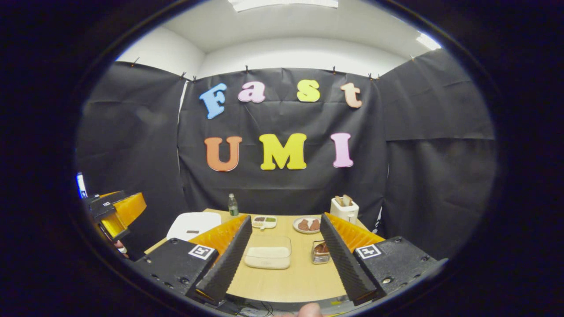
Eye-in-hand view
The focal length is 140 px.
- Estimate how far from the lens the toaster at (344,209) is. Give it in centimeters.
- ~69.0 centimeters
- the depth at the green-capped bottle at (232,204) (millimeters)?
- ~798 millimeters
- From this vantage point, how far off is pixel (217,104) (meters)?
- ~1.014 meters
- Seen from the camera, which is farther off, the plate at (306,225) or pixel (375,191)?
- Pixel (375,191)
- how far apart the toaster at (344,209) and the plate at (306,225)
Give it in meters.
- ~0.255 meters
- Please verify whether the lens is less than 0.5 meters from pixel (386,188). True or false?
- False
